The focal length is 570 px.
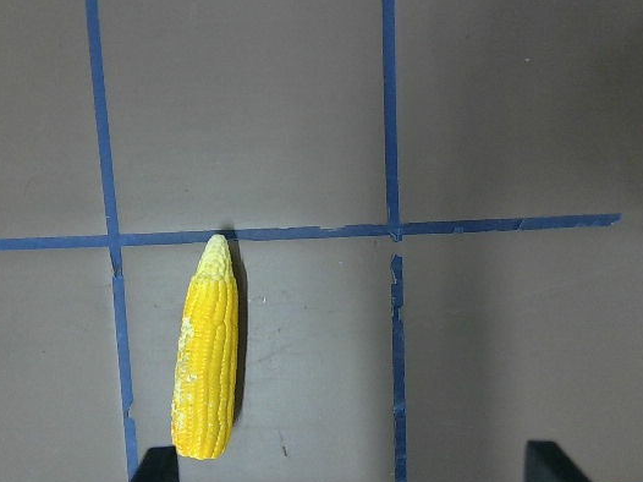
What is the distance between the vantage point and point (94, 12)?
45.7 cm

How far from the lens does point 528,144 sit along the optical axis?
18.40 inches

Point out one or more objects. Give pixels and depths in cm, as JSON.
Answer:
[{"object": "corn", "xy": [207, 355], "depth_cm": 44.4}]

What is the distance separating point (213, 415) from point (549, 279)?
0.30 m

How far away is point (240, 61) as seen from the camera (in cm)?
46.1

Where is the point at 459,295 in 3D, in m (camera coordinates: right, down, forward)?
(0.116, 0.046, 0.482)

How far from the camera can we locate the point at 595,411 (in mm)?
493

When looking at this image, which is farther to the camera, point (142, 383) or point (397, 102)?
point (142, 383)

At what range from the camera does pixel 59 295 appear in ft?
1.59

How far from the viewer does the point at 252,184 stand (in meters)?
0.47

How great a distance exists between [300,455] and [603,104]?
389 millimetres

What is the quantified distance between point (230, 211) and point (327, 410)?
0.19 meters

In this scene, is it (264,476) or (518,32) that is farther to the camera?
(264,476)

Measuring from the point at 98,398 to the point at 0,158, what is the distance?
0.732 ft

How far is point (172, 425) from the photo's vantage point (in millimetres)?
457

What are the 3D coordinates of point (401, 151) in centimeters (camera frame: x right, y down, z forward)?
(6.5, -7.4, 46.9)

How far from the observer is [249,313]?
486 mm
